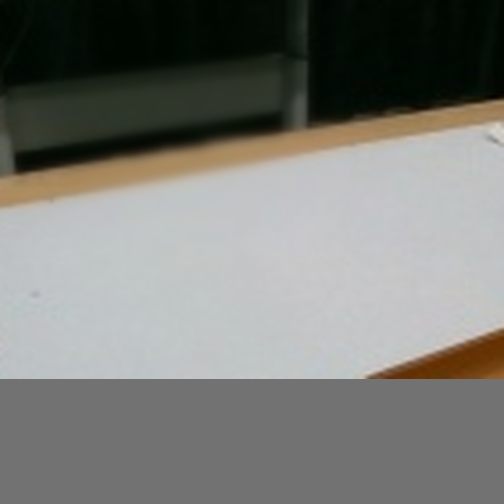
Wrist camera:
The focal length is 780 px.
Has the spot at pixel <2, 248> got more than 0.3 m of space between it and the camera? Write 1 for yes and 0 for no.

1

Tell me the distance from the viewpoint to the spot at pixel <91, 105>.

roughly 1.76 m

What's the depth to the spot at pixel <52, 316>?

roughly 0.32 m

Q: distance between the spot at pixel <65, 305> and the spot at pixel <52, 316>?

roughly 0.01 m

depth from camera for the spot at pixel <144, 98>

roughly 1.79 m

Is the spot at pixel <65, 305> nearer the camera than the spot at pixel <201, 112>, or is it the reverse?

the spot at pixel <65, 305>

